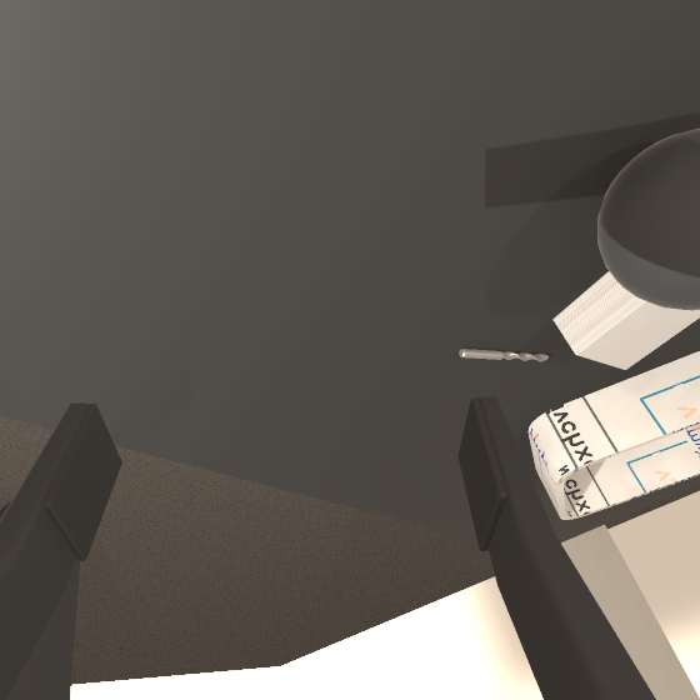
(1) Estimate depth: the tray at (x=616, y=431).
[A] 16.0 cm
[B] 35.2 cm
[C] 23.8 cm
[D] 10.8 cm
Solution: B
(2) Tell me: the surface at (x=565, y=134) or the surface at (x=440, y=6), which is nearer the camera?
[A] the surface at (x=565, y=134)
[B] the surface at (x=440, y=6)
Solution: B
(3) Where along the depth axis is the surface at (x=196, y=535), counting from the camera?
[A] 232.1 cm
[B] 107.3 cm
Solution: A
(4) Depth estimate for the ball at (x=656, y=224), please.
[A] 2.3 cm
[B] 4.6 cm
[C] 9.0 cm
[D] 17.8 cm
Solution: D
